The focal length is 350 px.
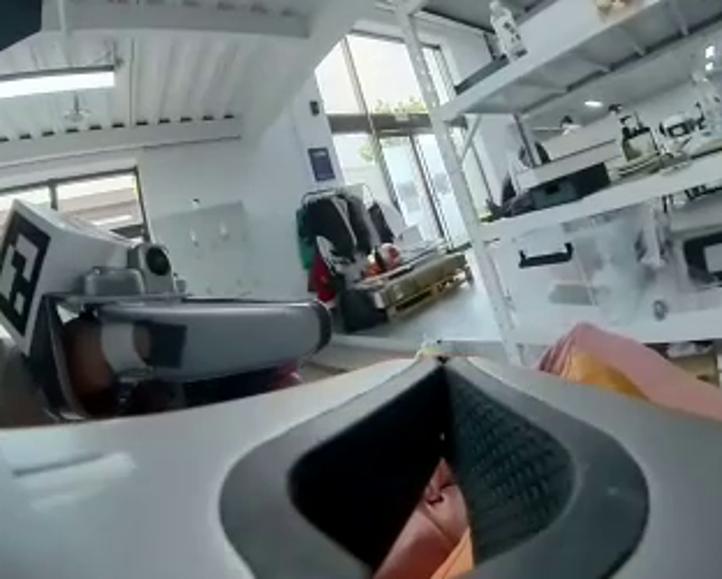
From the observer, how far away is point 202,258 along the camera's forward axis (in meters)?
3.358

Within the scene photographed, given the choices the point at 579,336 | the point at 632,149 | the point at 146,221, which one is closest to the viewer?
the point at 579,336

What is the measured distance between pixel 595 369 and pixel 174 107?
4.029m

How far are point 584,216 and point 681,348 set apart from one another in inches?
22.45

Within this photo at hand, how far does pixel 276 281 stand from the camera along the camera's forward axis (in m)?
4.110

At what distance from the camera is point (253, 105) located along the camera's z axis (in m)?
3.462

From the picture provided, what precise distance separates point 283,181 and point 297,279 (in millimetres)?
1190

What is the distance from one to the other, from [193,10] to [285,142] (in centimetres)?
247.1

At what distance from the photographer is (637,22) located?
1.780 ft

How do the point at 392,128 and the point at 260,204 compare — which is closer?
the point at 260,204

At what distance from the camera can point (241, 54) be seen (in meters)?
2.576

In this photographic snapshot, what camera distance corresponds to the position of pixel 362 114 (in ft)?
16.261

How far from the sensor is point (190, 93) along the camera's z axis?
2994mm

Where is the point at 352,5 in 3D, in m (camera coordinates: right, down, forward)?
(-0.151, -1.867, 1.872)

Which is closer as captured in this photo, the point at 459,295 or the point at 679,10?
the point at 679,10

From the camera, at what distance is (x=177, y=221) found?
325.1 centimetres

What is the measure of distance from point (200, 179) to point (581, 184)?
387.8 cm

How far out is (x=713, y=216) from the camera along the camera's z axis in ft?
2.050

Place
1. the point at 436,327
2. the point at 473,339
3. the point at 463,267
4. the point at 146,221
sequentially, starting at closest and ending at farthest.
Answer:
1. the point at 473,339
2. the point at 436,327
3. the point at 146,221
4. the point at 463,267

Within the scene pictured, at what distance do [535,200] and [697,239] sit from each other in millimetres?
480

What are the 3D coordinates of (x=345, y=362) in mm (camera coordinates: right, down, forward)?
(-134, 622, 3126)

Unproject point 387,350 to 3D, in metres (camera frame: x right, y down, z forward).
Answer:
(0.206, 0.498, 2.919)

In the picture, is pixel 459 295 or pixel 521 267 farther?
pixel 459 295
